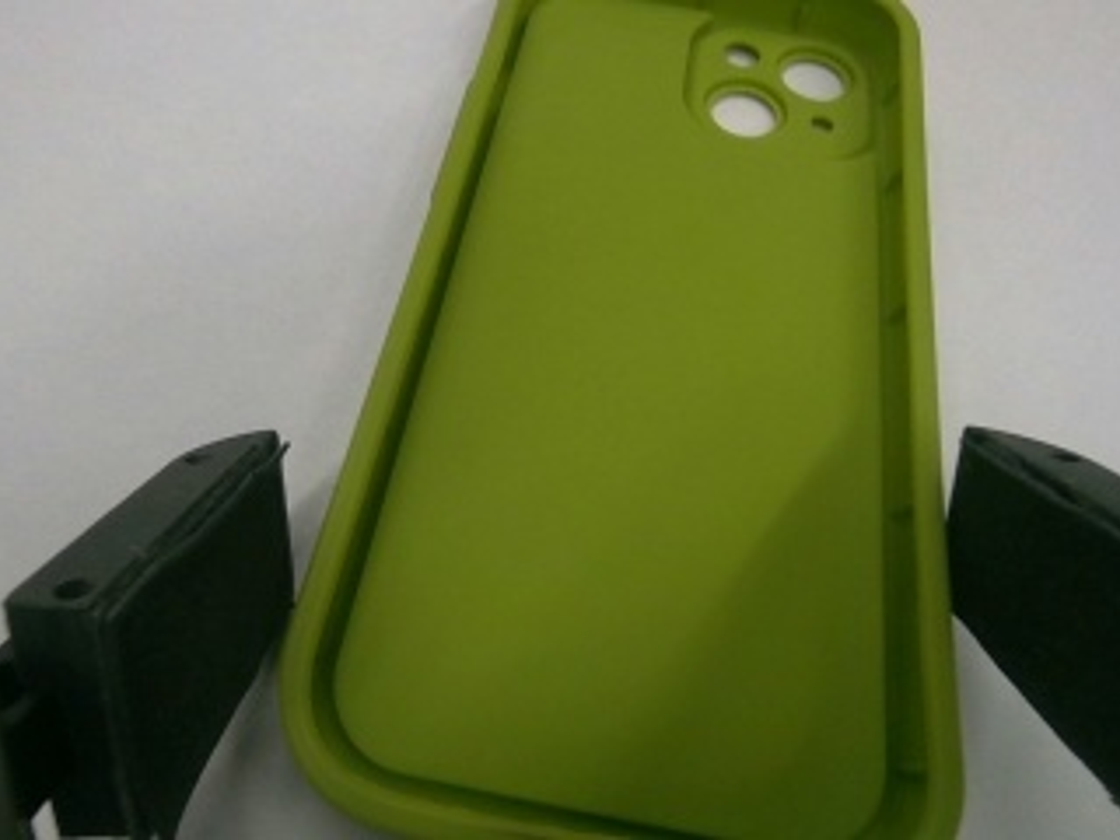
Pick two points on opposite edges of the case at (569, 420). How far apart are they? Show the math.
Physical span ≈ 7.1 cm
Endpoints: (358, 420), (936, 420)
Span in the image = 936 - 358 = 578 px
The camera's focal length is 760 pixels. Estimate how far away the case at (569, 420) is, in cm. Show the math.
Depth = focal length × physical span / span in the image = 760 × 7.1 / 578 = 9.3 cm
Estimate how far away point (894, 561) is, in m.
0.091
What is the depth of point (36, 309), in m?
0.117
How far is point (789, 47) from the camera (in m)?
0.149
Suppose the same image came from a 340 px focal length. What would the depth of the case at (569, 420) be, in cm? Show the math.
Depth = focal length × physical span / span in the image = 340 × 7.1 / 578 = 4.2 cm
